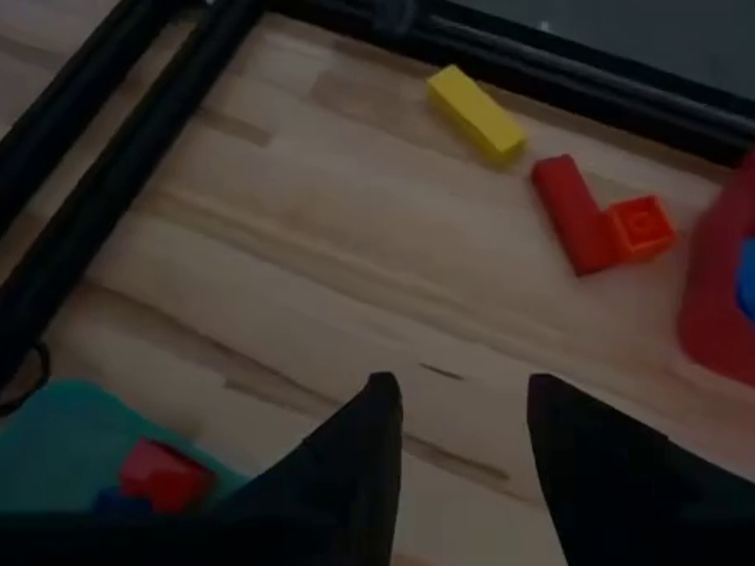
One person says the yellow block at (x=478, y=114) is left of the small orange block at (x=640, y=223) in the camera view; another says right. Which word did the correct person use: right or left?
Left
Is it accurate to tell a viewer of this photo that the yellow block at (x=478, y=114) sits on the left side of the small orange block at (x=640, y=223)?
Yes
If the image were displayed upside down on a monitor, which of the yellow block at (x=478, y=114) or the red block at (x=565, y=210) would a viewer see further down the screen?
The yellow block
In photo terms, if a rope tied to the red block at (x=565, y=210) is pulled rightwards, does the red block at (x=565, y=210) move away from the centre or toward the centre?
Away from the centre
